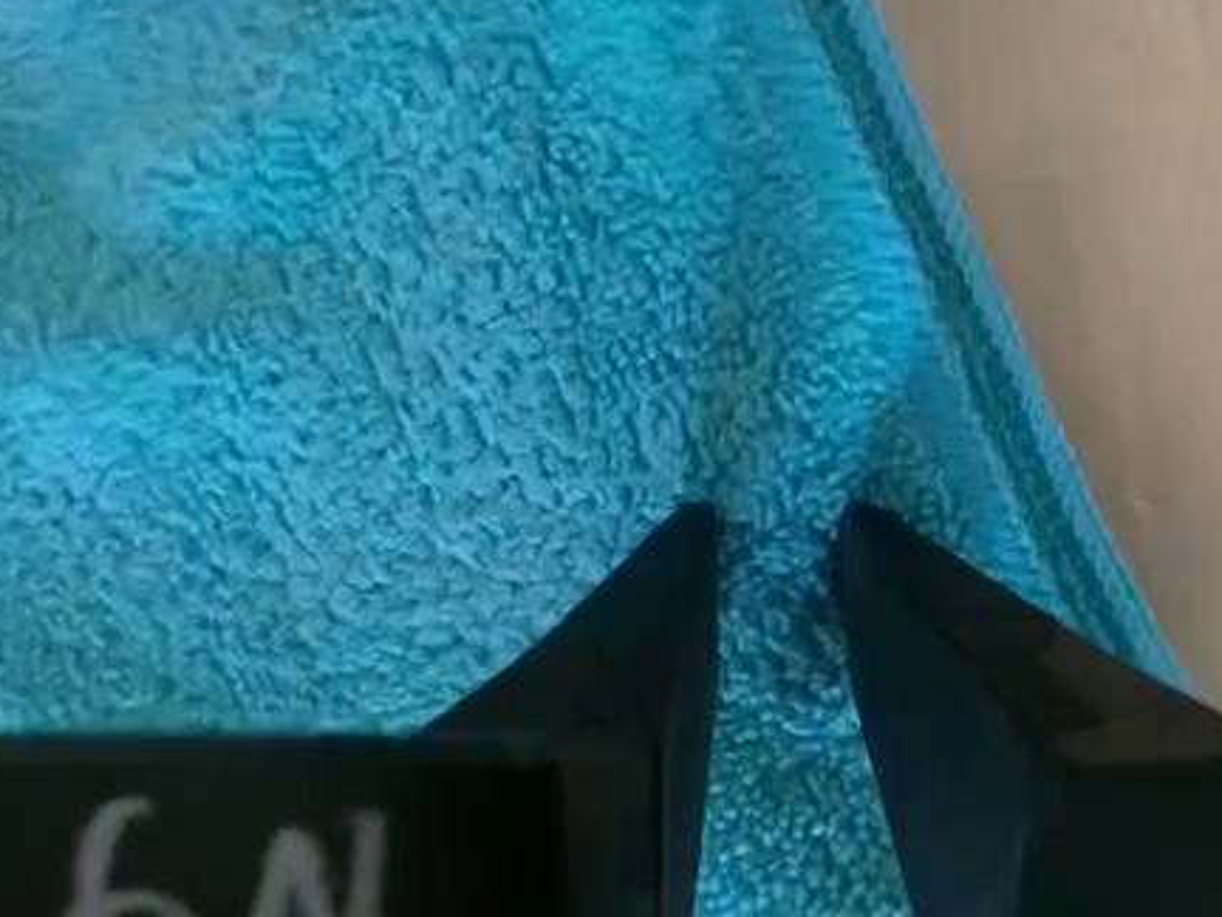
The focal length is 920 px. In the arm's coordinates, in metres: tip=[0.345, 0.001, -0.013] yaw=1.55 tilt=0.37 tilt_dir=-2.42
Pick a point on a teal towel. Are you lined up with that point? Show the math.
Teal towel: at (386, 239)
Spot straight below the gripper: (787, 563)
Gap right in the picture: about -0.048 m
Gap up in the picture: about 0.038 m
Picture right, in the arm's axes = (cos(yaw), sin(yaw)) = (cos(1.55), sin(1.55)) = (0.021, 1.000)
Picture up, in the arm's axes = (-sin(yaw), cos(yaw)) = (-1.000, 0.021)
Move = gap right * picture right + gap up * picture up = -0.048 * (0.021, 1.000) + 0.038 * (-1.000, 0.021) = (-0.039, -0.047) m
Target = tip + move = (0.345, 0.001) + (-0.039, -0.047) = (0.306, -0.046) m
Distance to move = sqrt((-0.039)^2 + (-0.047)^2) = 0.061 m
Lined up (within 0.02 m)? 0.061 >= 0.02, so no
